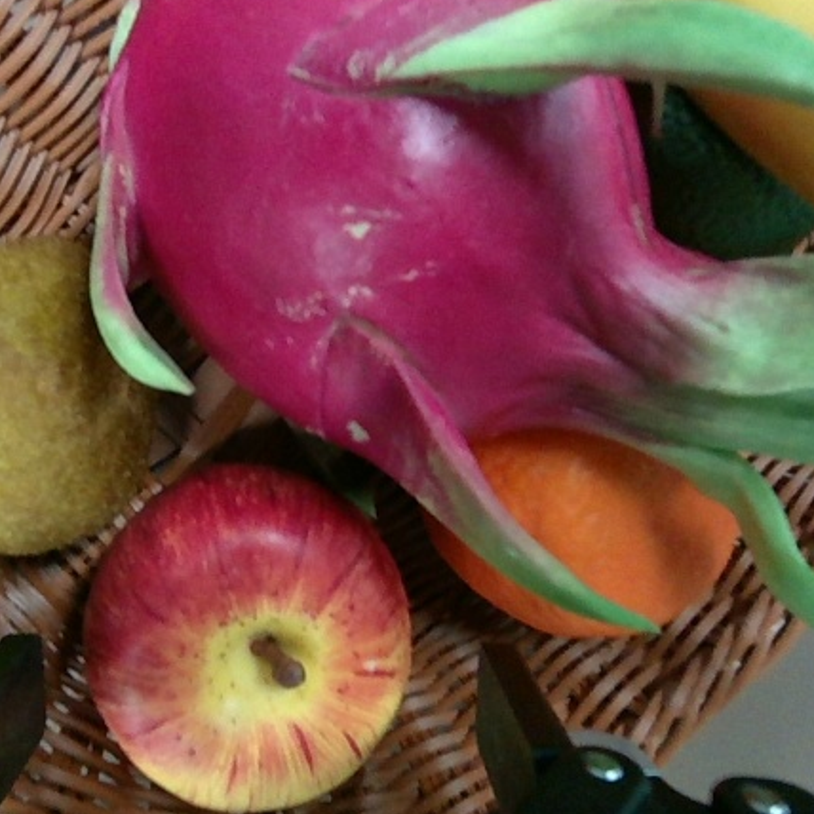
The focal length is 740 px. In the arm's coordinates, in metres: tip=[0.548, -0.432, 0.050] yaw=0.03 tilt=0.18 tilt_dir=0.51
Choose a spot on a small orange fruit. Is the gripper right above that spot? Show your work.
Small orange fruit: pixel (588, 533)
Where the gripper would land: (262, 684)
Offset right in the picture ≈ 0.064 m
Offset up in the picture ≈ 0.036 m
Picture right, in the arm's axes = (cos(yaw), sin(yaw)) = (cos(0.03), sin(0.03)) = (1.000, 0.030)
Picture up, in the arm's axes = (-sin(yaw), cos(yaw)) = (-0.030, 1.000)
Move = offset right × picture right + offset up × picture up = 0.064 × (1.000, 0.030) + 0.036 × (-0.030, 1.000) = (0.063, 0.038) m
Target = tip + move = (0.548, -0.432) + (0.063, 0.038) = (0.611, -0.394) m
Distance to move = √(0.063² + 0.038²) = 0.074 m
Lined up (within 0.02 m)? 0.074 ≥ 0.02, so no
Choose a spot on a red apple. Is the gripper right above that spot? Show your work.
Red apple: pixel (250, 636)
Where the gripper would land: (262, 684)
Offset right in the picture ≈ -0.004 m
Offset up in the picture ≈ 0.017 m
Picture right, in the arm's axes = (cos(yaw), sin(yaw)) = (cos(0.03), sin(0.03)) = (1.000, 0.030)
Picture up, in the arm's axes = (-sin(yaw), cos(yaw)) = (-0.030, 1.000)
Move = offset right × picture right + offset up × picture up = -0.004 × (1.000, 0.030) + 0.017 × (-0.030, 1.000) = (-0.005, 0.017) m
Target = tip + move = (0.548, -0.432) + (-0.005, 0.017) = (0.543, -0.415) m
Distance to move = √((-0.005)² + 0.017²) = 0.018 m
Lined up (within 0.02 m)? 0.018 < 0.02, so yes
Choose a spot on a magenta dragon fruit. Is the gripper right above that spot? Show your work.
Magenta dragon fruit: pixel (398, 227)
Where the gripper would land: (262, 684)
Offset right in the picture ≈ 0.016 m
Offset up in the picture ≈ 0.090 m
Picture right, in the arm's axes = (cos(yaw), sin(yaw)) = (cos(0.03), sin(0.03)) = (1.000, 0.030)
Picture up, in the arm's axes = (-sin(yaw), cos(yaw)) = (-0.030, 1.000)
Move = offset right × picture right + offset up × picture up = 0.016 × (1.000, 0.030) + 0.090 × (-0.030, 1.000) = (0.013, 0.090) m
Target = tip + move = (0.548, -0.432) + (0.013, 0.090) = (0.561, -0.342) m
Distance to move = √(0.013² + 0.090²) = 0.091 m
Lined up (within 0.02 m)? 0.091 ≥ 0.02, so no
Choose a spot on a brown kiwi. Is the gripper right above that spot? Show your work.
Brown kiwi: pixel (8, 400)
Where the gripper would land: (262, 684)
Offset right in the picture ≈ -0.050 m
Offset up in the picture ≈ 0.065 m
Picture right, in the arm's axes = (cos(yaw), sin(yaw)) = (cos(0.03), sin(0.03)) = (1.000, 0.030)
Picture up, in the arm's axes = (-sin(yaw), cos(yaw)) = (-0.030, 1.000)
Move = offset right × picture right + offset up × picture up = -0.050 × (1.000, 0.030) + 0.065 × (-0.030, 1.000) = (-0.052, 0.064) m
Target = tip + move = (0.548, -0.432) + (-0.052, 0.064) = (0.496, -0.368) m
Distance to move = √((-0.052)² + 0.064²) = 0.082 m
Lined up (within 0.02 m)? 0.082 ≥ 0.02, so no
